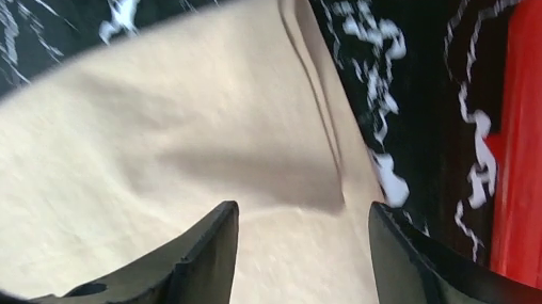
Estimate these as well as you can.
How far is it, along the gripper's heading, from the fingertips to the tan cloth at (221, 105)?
Counting only the direction the gripper points, the tan cloth at (221, 105) is ahead of the jaw tips by 88 millimeters.

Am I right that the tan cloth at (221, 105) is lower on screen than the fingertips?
No.

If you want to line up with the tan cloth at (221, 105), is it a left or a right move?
To grasp the tan cloth at (221, 105), the jaws have to slide left.

